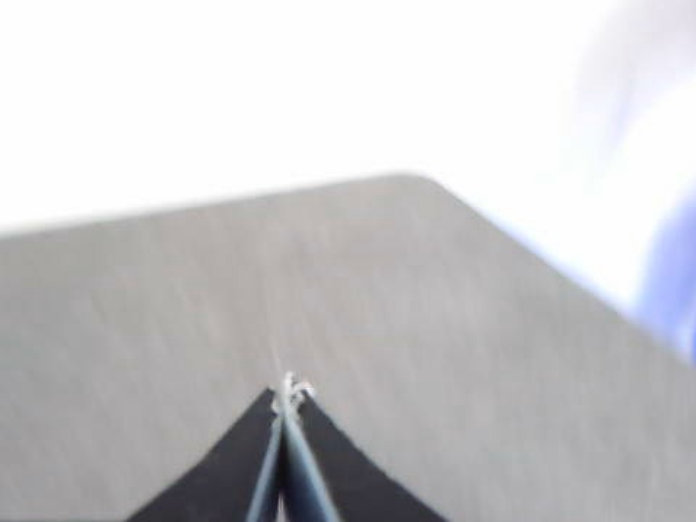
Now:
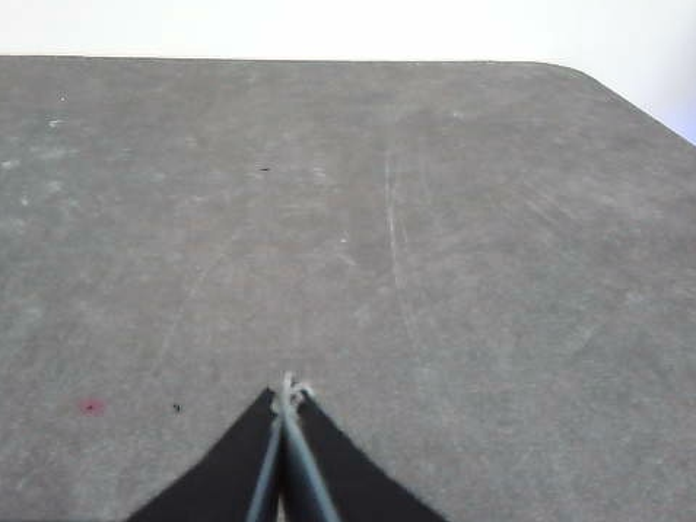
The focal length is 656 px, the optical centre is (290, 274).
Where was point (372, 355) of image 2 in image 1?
hidden
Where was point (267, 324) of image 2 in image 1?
hidden
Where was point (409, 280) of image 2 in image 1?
hidden
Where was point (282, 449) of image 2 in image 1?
on the gripper
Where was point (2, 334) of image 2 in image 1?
out of view
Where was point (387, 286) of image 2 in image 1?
hidden
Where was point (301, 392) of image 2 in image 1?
on the gripper
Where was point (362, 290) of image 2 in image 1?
hidden
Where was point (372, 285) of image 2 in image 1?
hidden
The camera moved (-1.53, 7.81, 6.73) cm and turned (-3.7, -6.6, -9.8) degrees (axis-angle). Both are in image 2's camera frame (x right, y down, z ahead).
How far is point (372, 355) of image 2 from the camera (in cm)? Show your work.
Same point in image 1: hidden, so can't triangulate
Depth by eye ≈ 32.8 cm
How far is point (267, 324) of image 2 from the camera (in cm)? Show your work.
Same point in image 1: hidden, so can't triangulate
Depth by eye ≈ 34.4 cm
